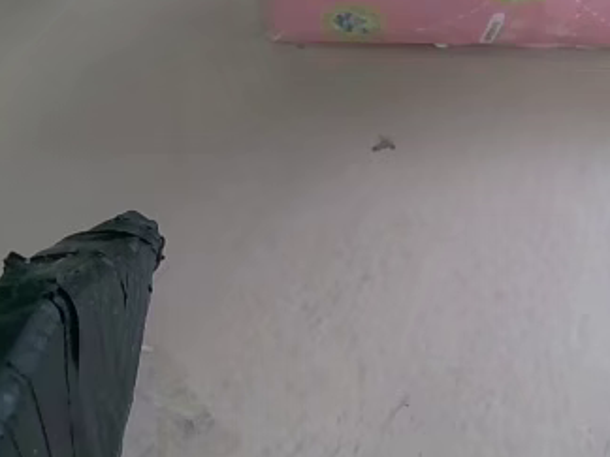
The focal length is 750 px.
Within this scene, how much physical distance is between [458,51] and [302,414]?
0.459 ft

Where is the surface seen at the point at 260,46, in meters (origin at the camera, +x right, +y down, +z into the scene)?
(-0.015, -0.064, 0.258)

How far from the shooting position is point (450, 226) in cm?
23.0

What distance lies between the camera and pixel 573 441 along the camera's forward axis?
0.201 m

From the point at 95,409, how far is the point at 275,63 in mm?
192

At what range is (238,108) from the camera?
0.805 ft

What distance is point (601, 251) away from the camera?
0.753ft

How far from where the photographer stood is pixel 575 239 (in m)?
0.231

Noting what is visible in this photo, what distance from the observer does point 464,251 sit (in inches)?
8.92

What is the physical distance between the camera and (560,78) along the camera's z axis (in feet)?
0.842

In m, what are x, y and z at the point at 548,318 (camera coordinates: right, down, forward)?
(0.072, 0.027, 0.218)

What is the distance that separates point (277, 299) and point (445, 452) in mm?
62

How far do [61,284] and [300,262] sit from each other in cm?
14.8

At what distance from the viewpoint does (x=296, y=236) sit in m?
0.225

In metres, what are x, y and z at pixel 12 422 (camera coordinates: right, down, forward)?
(-0.024, 0.016, 0.063)

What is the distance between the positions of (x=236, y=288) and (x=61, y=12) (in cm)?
12.7

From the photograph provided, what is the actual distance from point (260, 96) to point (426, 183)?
0.062 meters

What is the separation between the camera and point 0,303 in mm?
72
